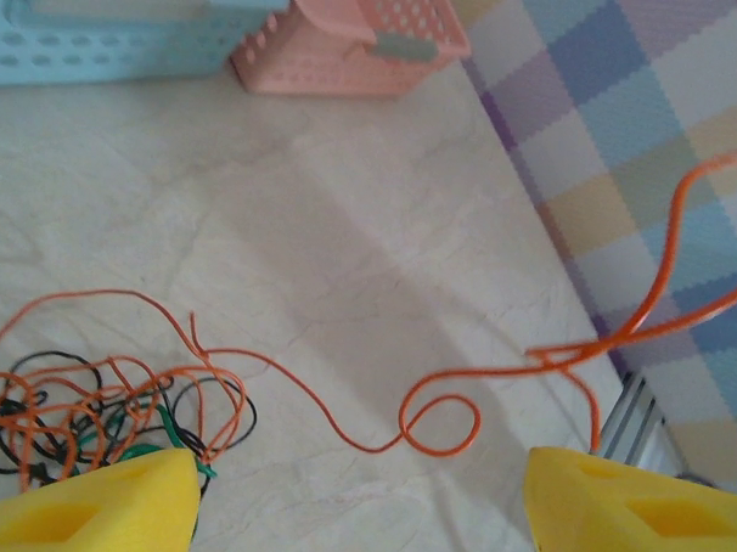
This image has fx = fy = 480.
- Suppose the image is mirrored so that its left and right trade places. Is the blue basket @ <24, 45> then on the left or right side?
= right
- If the blue basket @ <24, 45> were pushed sideways toward the image's middle, would it go left or right?
= right
